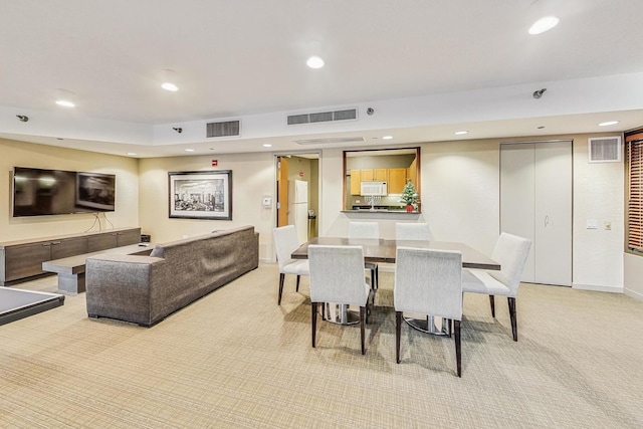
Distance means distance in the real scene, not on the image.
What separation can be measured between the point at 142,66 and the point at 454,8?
2710 mm

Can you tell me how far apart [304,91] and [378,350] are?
2.85 metres

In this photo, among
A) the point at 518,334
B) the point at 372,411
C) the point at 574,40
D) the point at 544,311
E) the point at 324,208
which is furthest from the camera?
the point at 324,208

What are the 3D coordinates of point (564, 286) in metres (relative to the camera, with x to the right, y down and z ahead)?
(3.61, 1.08, 4.13)

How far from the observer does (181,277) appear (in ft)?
10.6

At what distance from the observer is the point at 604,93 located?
284 centimetres

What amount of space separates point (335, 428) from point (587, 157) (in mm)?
4848

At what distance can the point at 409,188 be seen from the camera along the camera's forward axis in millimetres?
4660

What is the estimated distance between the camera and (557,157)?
13.4ft

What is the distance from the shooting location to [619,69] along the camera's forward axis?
2666 millimetres

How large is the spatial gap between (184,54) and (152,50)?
25 centimetres

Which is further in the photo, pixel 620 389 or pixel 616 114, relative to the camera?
pixel 616 114

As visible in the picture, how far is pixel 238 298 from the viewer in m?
3.63

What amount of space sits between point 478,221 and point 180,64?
14.9ft

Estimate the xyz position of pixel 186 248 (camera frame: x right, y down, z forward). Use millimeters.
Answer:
(-1595, 403, 3275)

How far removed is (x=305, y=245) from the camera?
129 inches

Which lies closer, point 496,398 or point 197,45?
point 496,398

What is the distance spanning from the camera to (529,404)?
5.90ft

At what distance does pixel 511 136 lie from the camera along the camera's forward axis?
163 inches

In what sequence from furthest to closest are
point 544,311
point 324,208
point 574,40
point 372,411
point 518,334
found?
point 324,208, point 544,311, point 518,334, point 574,40, point 372,411

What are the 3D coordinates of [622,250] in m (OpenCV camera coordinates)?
(4.18, 0.50, 3.86)

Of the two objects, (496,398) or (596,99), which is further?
(596,99)

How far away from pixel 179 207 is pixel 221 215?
1052mm
